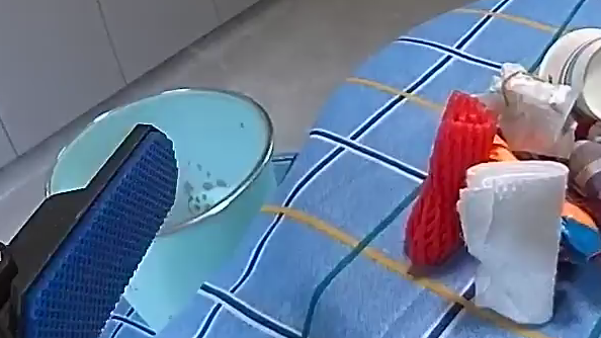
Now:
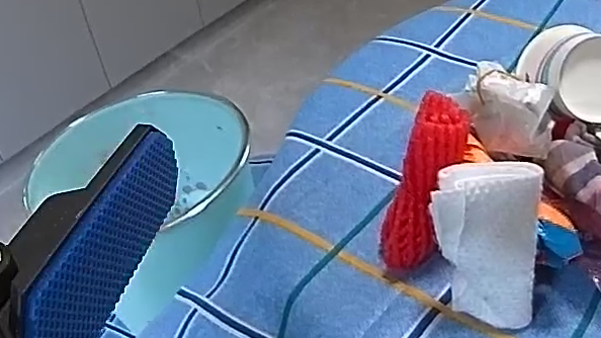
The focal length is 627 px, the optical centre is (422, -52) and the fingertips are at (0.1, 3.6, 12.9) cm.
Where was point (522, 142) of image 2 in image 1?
[547, 142]
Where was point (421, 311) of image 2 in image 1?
[445, 306]
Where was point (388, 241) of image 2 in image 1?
[413, 237]
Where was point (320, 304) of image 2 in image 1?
[345, 299]
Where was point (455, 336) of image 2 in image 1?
[478, 331]
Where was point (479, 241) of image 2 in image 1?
[504, 238]
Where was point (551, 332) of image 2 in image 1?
[571, 327]
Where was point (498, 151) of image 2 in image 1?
[523, 150]
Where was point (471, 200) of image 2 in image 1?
[498, 198]
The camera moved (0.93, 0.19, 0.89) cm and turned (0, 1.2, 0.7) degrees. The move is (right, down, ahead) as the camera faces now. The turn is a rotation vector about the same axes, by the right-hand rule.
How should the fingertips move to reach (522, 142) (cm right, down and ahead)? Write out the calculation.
Match in image 1: (547, 142)
Lens distortion: too large to triangulate
Estimated depth ≈ 32.2 cm
Right of the camera ≈ 5.4 cm
Down from the camera ≈ 10.4 cm
Offset = (right, down, depth) − fingertips = (5.4, 10.4, 32.2) − (0.1, 3.6, 12.9) = (5.3, 6.8, 19.3) cm
Would closing now pinch that exact spot? no
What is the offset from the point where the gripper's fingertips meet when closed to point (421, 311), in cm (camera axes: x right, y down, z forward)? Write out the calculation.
Match in image 1: (445, 306)
Lens distortion: too large to triangulate
Estimated depth ≈ 30.5 cm
Right of the camera ≈ -0.1 cm
Down from the camera ≈ 20.1 cm
Offset = (right, down, depth) − fingertips = (-0.1, 20.1, 30.5) − (0.1, 3.6, 12.9) = (-0.2, 16.5, 17.6) cm
Would closing now pinch that exact spot? no
